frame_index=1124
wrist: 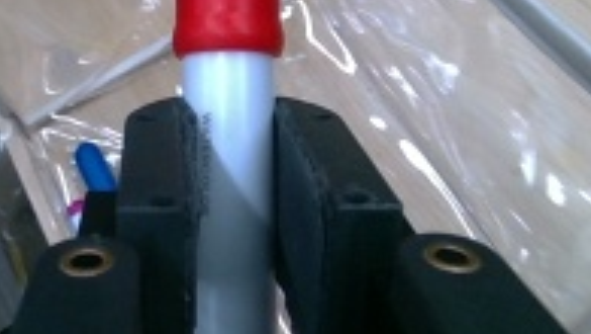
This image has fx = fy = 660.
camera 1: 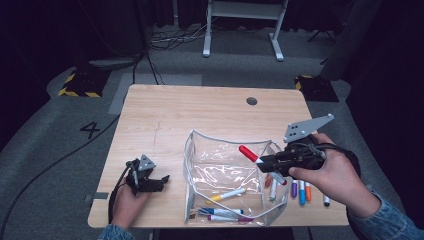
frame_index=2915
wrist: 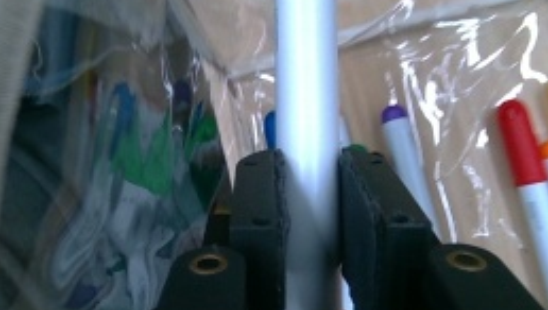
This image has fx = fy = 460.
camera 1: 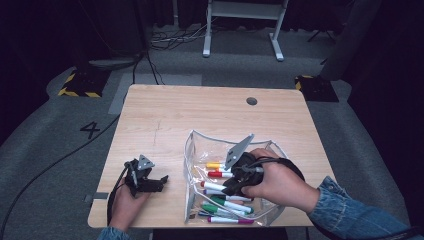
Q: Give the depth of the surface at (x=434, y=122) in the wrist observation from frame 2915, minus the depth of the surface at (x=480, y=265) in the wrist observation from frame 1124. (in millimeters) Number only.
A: 188
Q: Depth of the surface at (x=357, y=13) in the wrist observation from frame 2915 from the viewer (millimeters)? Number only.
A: 280
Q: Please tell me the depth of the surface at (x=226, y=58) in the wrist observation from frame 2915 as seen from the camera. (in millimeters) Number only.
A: 286
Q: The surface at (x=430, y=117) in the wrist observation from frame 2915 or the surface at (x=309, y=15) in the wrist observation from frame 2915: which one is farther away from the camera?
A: surface at (x=430, y=117) in the wrist observation from frame 2915
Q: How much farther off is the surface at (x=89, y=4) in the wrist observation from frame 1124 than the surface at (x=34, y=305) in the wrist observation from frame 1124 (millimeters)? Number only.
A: 335
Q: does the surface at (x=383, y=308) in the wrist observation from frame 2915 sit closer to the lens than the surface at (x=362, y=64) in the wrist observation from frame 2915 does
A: yep
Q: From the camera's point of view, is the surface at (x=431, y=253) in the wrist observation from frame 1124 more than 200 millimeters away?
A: nope
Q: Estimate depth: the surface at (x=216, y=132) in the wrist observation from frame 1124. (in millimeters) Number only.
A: 105
